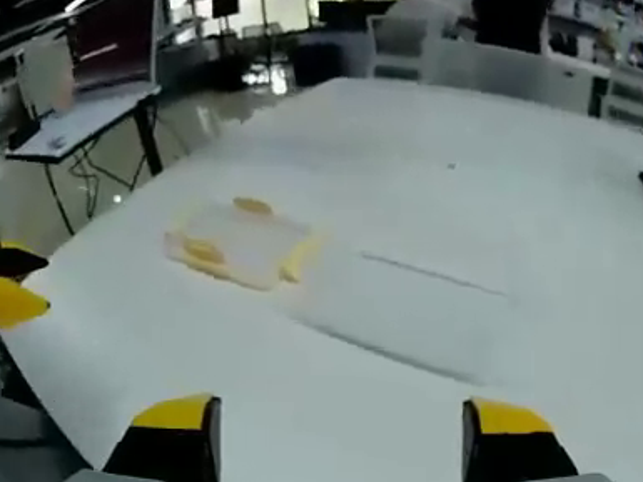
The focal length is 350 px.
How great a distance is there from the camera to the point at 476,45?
3.085 ft

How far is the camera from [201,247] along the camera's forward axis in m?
0.366

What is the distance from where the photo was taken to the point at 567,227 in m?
0.388

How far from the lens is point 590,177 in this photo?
0.491 meters

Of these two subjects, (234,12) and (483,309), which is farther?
(234,12)

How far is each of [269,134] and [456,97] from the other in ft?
1.781

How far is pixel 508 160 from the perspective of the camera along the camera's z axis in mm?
545

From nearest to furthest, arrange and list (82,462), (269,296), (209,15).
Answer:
(82,462) < (269,296) < (209,15)

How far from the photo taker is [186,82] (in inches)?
180.43

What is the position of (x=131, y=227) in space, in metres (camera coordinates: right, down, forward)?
(-0.284, -0.021, 0.475)

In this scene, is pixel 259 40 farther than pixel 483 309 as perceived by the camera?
Yes

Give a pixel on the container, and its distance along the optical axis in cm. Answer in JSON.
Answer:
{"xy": [241, 242], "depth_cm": 41.4}

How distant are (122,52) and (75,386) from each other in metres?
0.635

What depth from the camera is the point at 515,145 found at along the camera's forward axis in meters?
0.600

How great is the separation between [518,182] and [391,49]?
2.257m

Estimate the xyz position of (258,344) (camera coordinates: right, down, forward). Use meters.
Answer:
(-0.056, 0.090, 0.297)

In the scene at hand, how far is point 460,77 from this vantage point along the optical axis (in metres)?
1.013

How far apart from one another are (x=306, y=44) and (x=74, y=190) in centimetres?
441.6
